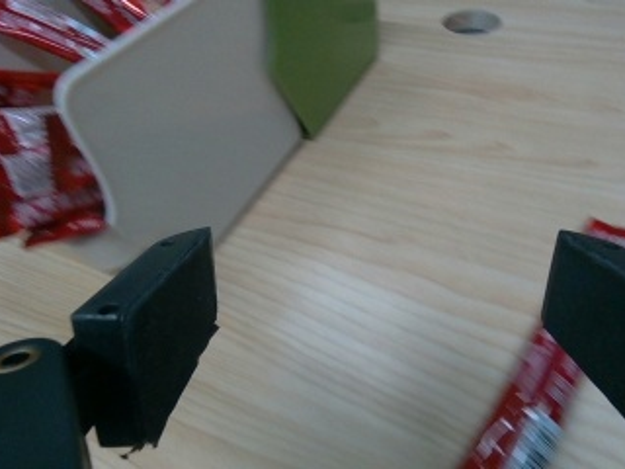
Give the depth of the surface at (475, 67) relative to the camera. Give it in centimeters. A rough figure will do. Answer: 32
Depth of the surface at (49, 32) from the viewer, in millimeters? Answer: 228
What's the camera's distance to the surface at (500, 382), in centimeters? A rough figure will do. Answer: 16
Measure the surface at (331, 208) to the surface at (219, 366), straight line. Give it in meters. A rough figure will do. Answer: 0.10
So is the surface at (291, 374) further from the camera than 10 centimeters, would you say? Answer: Yes
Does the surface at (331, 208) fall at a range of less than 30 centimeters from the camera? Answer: Yes
